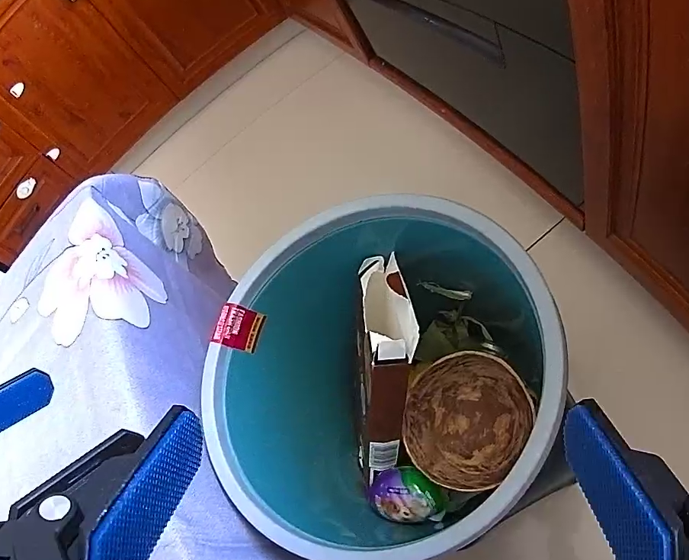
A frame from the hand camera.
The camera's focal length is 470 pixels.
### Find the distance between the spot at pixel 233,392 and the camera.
32.5 centimetres

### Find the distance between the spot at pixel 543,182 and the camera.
63.9 centimetres

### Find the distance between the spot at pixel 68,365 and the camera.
31.9 centimetres

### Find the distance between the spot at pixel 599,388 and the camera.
57.4 centimetres

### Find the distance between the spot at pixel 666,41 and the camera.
23.8 centimetres

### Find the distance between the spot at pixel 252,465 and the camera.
30.0 centimetres

